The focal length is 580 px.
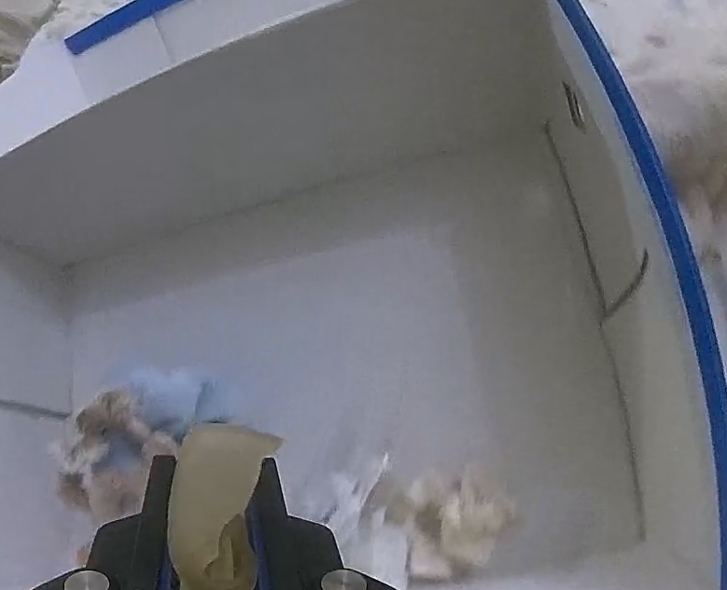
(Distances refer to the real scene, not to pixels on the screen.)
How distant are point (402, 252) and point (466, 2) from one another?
0.439 ft

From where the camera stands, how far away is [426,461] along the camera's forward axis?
0.266 m

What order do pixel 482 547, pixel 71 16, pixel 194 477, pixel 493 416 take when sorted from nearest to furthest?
pixel 194 477, pixel 482 547, pixel 493 416, pixel 71 16

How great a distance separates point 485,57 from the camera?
0.242 meters

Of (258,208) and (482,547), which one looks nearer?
(482,547)

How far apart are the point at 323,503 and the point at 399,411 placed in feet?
0.192

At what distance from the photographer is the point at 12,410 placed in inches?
11.10

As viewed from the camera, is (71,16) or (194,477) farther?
(71,16)

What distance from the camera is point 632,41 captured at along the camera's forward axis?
1.245ft

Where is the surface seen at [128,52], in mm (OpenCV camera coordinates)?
(-188, -211, 427)

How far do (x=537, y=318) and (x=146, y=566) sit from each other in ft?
0.757

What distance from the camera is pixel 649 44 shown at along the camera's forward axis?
1.226ft

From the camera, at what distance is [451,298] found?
0.287 meters

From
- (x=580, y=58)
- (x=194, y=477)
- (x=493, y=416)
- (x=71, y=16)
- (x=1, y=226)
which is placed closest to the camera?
(x=194, y=477)

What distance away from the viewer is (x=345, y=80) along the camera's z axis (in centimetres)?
24.6

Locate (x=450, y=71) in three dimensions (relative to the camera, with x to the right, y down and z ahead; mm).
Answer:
(44, -102, 250)

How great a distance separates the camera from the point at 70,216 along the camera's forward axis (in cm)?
30.5

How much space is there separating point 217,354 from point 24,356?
12.4 cm

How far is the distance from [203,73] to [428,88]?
104 mm

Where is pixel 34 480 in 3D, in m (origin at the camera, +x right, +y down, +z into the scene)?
(-0.191, 0.111, 0.286)

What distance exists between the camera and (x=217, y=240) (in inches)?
13.18

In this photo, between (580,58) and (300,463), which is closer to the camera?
(580,58)

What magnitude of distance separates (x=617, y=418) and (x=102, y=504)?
0.250m
